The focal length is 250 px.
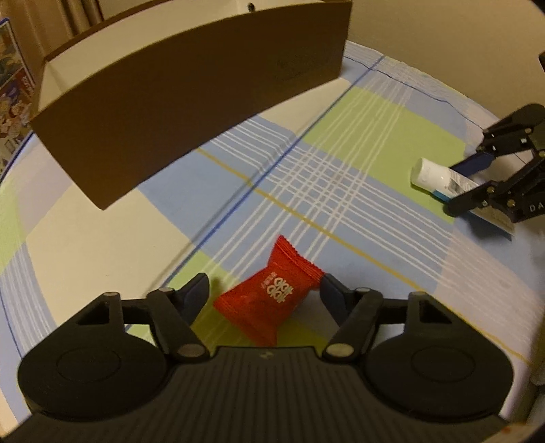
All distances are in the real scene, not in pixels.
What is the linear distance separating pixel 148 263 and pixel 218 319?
72 mm

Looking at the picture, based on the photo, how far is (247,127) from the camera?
25.6cm

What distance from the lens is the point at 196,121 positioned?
21.7 centimetres

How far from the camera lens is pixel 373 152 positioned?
9.42 inches

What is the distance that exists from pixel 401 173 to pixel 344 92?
0.461 ft

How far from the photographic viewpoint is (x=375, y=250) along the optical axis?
7.36 inches

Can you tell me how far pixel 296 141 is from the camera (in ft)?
0.806

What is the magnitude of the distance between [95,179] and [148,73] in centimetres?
9.9

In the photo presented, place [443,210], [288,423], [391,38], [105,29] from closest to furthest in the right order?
[288,423] → [443,210] → [105,29] → [391,38]

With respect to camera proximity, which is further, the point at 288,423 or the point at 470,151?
the point at 470,151

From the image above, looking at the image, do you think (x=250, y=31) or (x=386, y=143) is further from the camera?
(x=386, y=143)

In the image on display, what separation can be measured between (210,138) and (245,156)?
0.045 meters

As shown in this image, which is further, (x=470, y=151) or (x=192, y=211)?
(x=470, y=151)

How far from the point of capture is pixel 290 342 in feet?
0.508

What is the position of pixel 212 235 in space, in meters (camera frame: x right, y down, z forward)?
(-0.043, 0.015, 0.196)

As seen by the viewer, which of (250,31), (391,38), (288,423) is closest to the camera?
(288,423)

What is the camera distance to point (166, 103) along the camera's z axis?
0.590 ft

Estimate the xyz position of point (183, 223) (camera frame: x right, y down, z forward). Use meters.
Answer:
(-0.069, 0.005, 0.202)

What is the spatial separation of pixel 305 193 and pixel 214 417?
19.2 centimetres

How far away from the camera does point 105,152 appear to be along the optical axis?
170 mm

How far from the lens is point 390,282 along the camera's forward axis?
6.80 inches

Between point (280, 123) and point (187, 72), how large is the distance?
118 mm

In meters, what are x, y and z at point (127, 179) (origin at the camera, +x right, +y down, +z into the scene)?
(-0.128, -0.034, 0.206)
